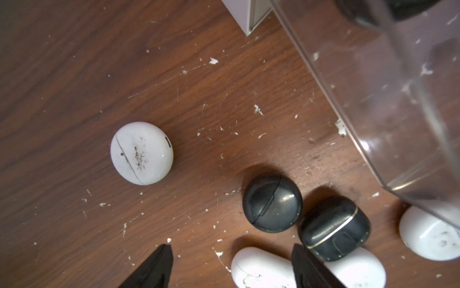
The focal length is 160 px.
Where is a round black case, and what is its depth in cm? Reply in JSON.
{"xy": [273, 202], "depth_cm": 12.8}
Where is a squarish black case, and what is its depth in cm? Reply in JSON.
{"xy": [335, 228], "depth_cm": 13.0}
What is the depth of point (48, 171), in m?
0.158
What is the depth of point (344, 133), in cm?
13.3
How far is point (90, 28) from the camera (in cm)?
12.8
